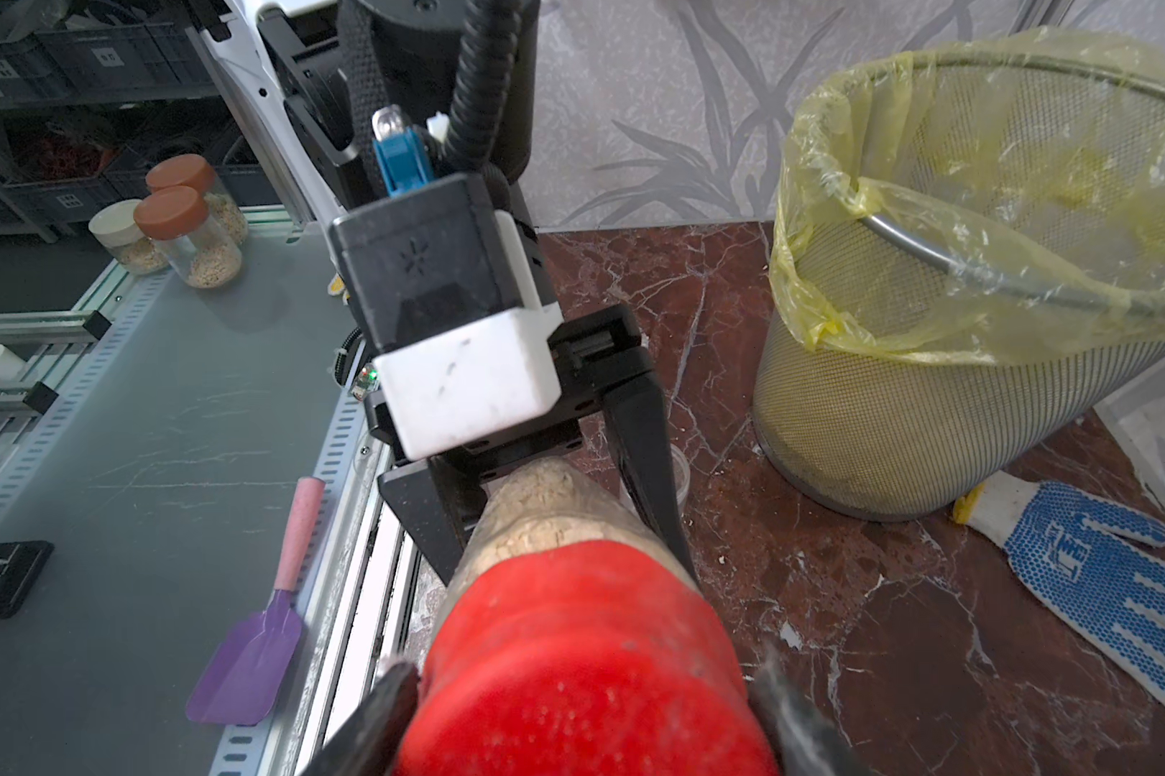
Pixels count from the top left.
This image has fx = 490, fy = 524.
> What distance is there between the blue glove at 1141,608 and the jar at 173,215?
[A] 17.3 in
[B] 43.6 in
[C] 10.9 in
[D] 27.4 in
B
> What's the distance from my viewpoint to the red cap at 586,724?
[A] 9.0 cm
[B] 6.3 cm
B
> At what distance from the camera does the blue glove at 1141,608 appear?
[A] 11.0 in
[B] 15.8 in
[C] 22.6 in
B
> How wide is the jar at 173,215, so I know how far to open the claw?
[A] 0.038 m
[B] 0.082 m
B
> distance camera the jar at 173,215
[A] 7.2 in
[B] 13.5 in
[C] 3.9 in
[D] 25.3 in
D
